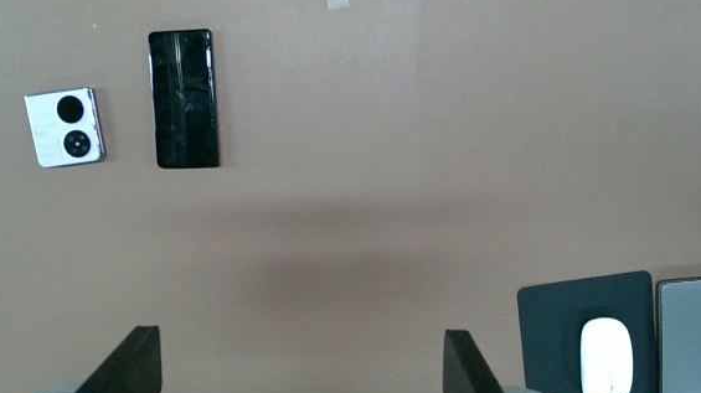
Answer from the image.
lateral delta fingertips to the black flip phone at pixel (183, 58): left: 16.2 cm
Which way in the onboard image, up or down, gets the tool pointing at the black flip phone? up
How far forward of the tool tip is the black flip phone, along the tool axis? ~39.3 cm
